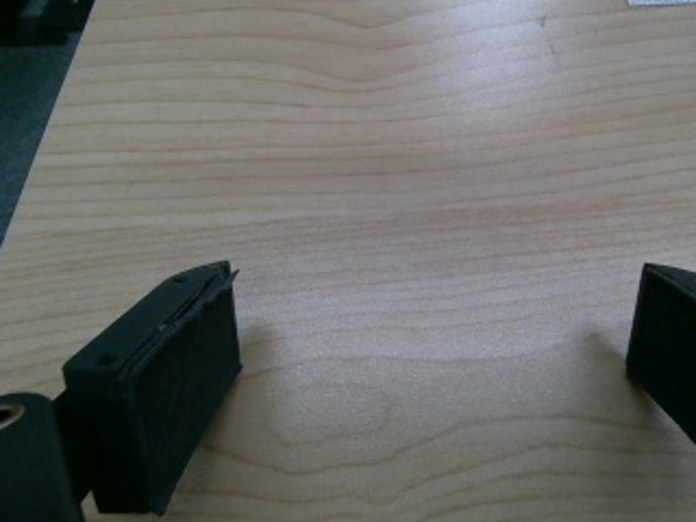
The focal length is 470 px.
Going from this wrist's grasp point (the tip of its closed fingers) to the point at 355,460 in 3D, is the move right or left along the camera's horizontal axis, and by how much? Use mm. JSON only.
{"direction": "left", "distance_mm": 19}

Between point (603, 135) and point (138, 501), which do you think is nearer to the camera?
point (138, 501)

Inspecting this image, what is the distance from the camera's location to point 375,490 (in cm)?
8.9

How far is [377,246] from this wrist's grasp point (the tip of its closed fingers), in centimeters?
1.7

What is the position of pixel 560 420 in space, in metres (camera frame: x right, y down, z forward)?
(0.043, 0.032, 0.091)

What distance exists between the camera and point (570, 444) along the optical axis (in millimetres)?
89

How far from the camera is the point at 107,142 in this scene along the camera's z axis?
0.445ft

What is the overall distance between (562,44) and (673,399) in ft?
0.374

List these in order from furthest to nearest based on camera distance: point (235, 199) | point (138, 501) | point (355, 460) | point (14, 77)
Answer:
point (14, 77) > point (235, 199) > point (355, 460) > point (138, 501)

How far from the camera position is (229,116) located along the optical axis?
0.449 ft

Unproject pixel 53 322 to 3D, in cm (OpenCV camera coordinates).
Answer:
(-6.5, 1.4, 11.1)

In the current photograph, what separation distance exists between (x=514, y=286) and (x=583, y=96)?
6.6 centimetres

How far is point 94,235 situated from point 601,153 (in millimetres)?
132

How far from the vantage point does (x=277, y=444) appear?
0.310ft

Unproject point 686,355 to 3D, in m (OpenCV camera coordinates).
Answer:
(0.054, 0.015, 0.070)

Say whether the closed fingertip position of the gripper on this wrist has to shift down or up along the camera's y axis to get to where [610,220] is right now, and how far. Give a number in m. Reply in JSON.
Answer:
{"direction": "up", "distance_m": 0.018}

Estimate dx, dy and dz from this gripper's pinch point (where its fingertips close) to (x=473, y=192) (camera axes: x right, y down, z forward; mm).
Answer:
(12, -25, 6)

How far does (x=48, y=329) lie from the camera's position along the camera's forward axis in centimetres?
11.0

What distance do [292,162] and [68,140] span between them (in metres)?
0.063

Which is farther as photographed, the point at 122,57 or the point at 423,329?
the point at 122,57

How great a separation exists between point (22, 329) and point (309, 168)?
0.075m

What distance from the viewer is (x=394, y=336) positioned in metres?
0.103

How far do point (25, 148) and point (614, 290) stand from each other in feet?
3.832

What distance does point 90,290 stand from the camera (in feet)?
0.375

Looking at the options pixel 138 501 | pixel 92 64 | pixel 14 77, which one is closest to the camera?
pixel 138 501

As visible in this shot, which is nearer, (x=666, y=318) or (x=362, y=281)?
(x=666, y=318)

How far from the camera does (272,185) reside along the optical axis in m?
0.124
